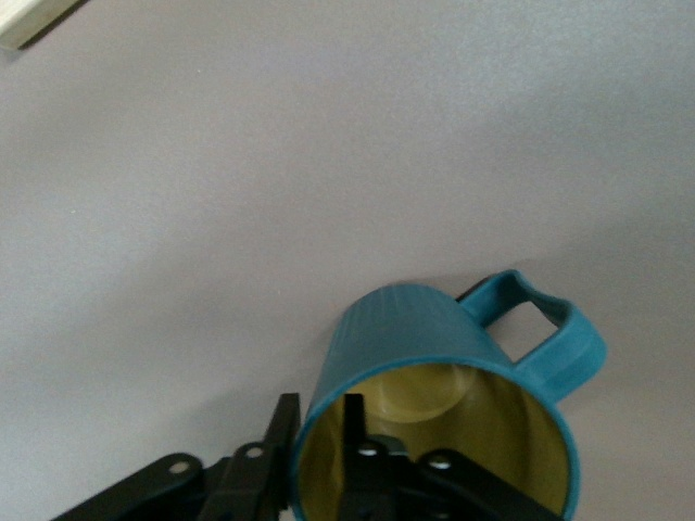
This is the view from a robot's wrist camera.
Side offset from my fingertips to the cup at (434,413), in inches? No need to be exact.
Right: 2 inches.
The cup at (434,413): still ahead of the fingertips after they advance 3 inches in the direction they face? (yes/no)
No.
